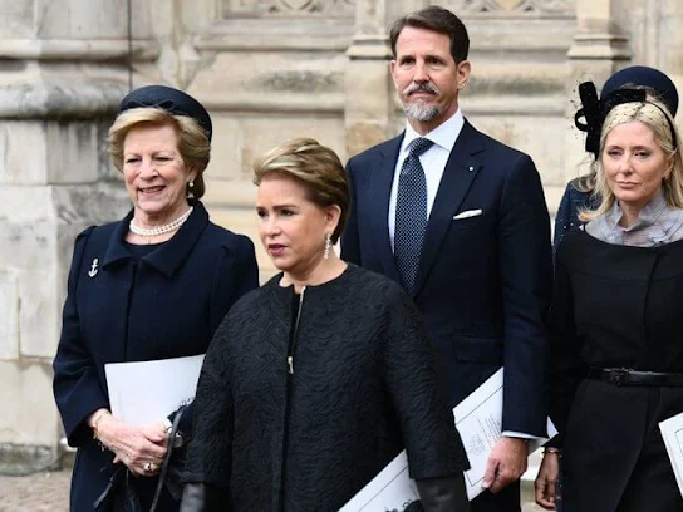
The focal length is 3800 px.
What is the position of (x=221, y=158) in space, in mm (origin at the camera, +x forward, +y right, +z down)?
(18850, -594, -482)

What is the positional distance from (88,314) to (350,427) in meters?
1.85

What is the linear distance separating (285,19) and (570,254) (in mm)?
8810

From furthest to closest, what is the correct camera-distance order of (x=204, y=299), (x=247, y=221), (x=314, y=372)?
(x=247, y=221) > (x=204, y=299) > (x=314, y=372)

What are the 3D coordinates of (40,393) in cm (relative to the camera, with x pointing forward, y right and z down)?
(1729, -137, 63)

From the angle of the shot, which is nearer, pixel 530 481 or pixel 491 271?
pixel 491 271

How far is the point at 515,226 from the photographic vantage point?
32.3 feet

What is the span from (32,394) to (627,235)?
7.79 metres

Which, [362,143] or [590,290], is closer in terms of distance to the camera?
[590,290]

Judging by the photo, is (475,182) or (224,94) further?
(224,94)

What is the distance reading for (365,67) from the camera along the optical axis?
17677 millimetres

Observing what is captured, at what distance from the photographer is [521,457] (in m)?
9.75

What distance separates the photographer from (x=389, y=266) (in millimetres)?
9946

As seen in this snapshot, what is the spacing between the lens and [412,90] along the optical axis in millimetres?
9924

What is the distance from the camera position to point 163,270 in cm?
957

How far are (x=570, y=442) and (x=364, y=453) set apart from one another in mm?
1971

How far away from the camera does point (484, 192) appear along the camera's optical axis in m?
9.92

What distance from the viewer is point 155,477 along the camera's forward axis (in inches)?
373

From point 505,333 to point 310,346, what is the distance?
5.92 ft

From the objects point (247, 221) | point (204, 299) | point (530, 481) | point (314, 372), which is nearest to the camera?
point (314, 372)

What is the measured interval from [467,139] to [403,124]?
24.7 ft

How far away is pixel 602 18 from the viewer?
16.4 metres

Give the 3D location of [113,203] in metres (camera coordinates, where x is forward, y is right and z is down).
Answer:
(17.89, -1.07, -0.25)
